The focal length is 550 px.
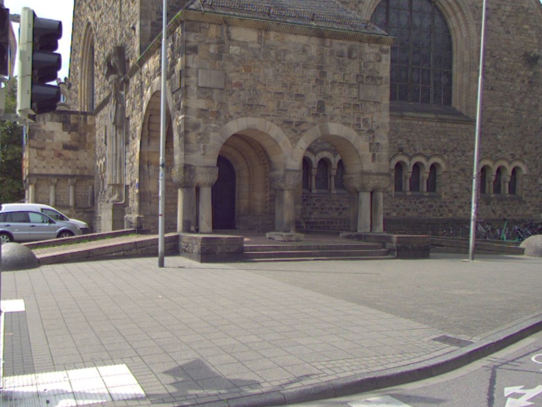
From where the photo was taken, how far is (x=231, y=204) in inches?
897

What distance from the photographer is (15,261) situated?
11.9 m

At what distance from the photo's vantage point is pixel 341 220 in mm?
25992

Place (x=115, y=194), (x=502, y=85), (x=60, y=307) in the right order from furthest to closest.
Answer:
(x=502, y=85) > (x=115, y=194) > (x=60, y=307)

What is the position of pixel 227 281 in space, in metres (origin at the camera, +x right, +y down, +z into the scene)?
(-0.84, 1.44, 10.46)

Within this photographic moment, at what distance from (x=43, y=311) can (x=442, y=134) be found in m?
24.8

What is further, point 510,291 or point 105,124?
point 105,124

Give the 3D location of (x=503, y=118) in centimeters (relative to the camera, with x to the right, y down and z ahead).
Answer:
(1164, -412, 3067)

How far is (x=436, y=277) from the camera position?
12488 millimetres

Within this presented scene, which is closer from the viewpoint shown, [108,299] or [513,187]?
[108,299]

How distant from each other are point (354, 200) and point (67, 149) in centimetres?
1715

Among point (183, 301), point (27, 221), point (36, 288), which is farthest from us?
point (27, 221)

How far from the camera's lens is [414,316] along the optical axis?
780cm

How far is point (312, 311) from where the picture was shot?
25.8 ft

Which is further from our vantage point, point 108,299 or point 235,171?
point 235,171

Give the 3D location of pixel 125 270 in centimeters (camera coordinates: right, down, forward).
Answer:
(-323, 142, 1174)

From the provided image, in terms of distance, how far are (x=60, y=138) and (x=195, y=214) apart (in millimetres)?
16308

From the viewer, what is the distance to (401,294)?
31.9 feet

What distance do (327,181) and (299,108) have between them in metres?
9.68

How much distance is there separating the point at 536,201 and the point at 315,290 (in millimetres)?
25446

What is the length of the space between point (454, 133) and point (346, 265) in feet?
57.6

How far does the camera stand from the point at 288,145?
16804mm

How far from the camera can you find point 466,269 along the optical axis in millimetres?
14120
